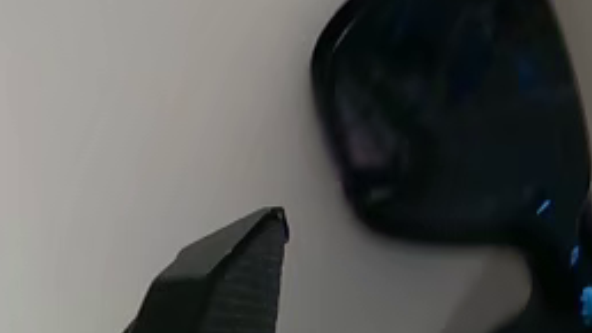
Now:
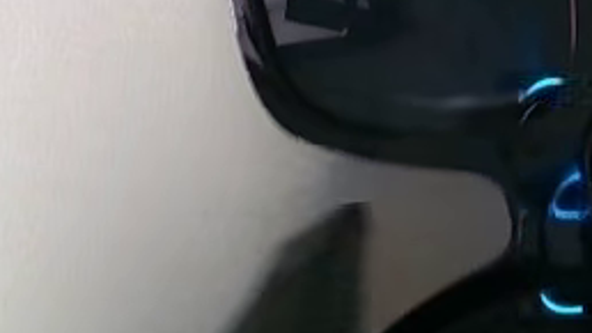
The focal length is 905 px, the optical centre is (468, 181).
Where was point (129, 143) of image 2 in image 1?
hidden
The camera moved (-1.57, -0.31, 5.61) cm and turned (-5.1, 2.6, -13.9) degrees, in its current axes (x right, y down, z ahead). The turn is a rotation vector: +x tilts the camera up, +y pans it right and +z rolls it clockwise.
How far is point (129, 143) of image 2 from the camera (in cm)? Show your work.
In image 1: hidden, so can't triangulate
Depth ≈ 12.6 cm
